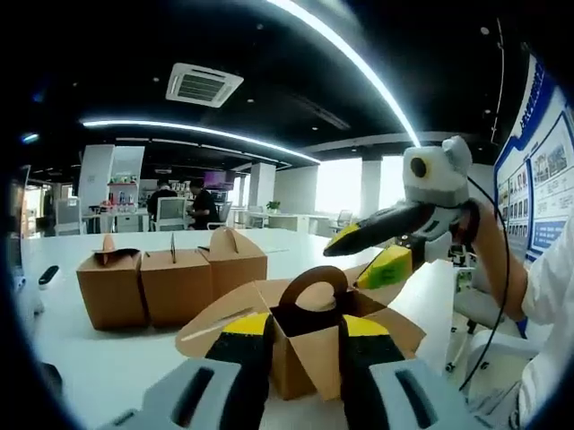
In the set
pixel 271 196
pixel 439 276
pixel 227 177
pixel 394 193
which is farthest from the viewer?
pixel 271 196

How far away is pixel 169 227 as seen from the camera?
2147mm

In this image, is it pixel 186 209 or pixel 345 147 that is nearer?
pixel 186 209

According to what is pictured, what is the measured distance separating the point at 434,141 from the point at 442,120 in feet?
1.908

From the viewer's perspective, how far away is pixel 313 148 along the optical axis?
186.77 inches

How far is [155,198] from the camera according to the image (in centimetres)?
202.4

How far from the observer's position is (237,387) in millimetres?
47

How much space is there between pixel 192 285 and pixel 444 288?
52.9 centimetres

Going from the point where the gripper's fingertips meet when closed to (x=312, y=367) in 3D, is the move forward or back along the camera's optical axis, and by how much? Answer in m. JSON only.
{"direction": "back", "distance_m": 0.046}

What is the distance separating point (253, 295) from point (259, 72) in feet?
9.104

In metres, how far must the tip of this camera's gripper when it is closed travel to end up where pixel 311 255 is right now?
0.534

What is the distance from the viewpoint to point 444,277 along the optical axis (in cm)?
43.7

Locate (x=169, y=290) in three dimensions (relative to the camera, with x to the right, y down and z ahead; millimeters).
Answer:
(-163, 75, 187)

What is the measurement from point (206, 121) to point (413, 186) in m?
4.150

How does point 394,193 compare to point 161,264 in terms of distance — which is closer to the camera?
point 161,264

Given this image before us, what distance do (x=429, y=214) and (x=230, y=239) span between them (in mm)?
286

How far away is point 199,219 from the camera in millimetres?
2552

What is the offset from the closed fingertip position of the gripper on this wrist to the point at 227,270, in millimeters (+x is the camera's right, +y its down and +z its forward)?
(-102, 8, 129)

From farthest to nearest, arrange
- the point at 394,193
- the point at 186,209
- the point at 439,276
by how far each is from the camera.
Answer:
1. the point at 394,193
2. the point at 186,209
3. the point at 439,276

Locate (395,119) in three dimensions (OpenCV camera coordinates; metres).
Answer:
(1.779, -2.089, 2.782)

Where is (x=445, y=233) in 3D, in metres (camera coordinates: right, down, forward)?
(0.128, 0.002, 0.132)

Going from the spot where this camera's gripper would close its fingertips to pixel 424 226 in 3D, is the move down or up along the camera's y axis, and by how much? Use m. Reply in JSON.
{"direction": "up", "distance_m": 0.055}

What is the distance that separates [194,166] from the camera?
17.466ft

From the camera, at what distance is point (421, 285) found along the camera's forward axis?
390 millimetres

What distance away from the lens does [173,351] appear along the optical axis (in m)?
0.142

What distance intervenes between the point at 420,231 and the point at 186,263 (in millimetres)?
267

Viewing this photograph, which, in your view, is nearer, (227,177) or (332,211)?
(227,177)
